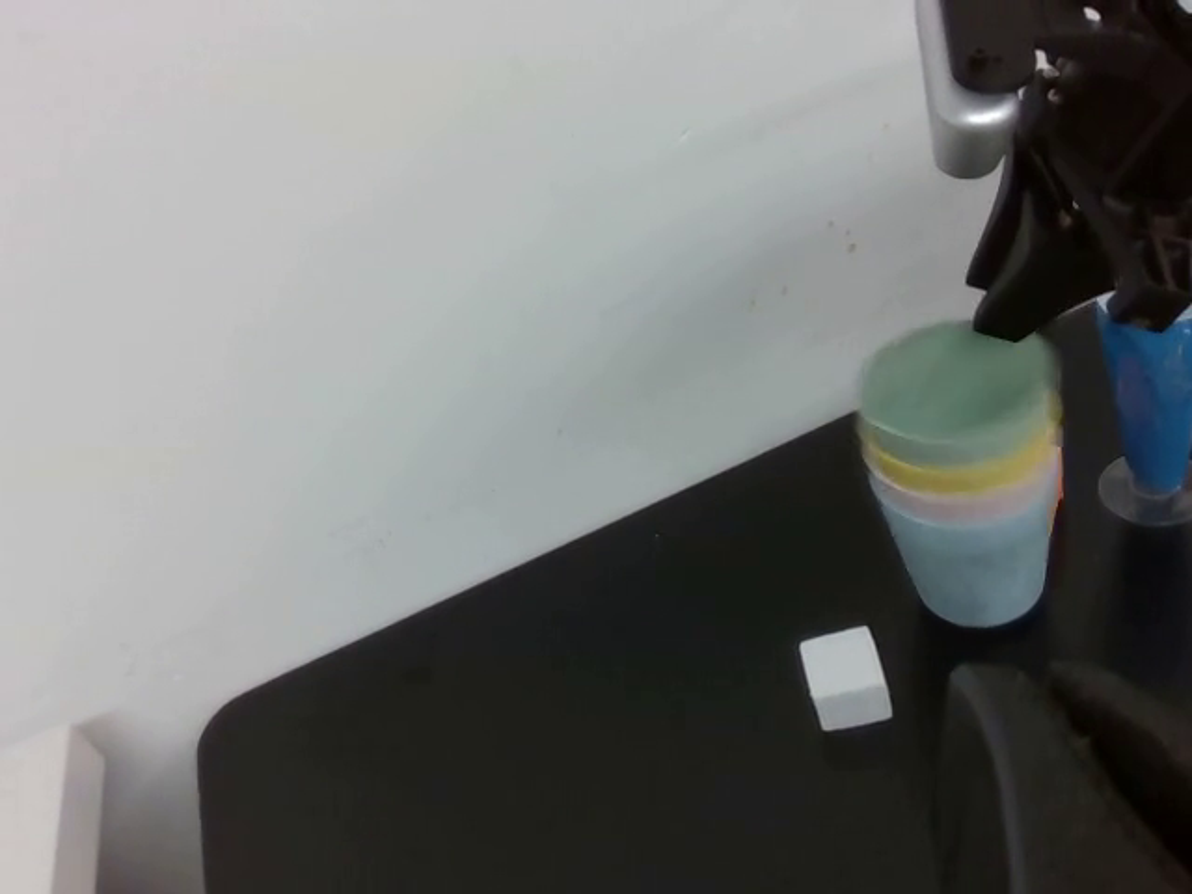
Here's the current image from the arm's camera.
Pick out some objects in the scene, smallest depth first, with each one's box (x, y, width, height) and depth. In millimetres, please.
stacked pastel cup: [859, 322, 203, 306]; 466 mm
white cube: [799, 626, 93, 106]; 532 mm
white box: [0, 726, 104, 168]; 609 mm

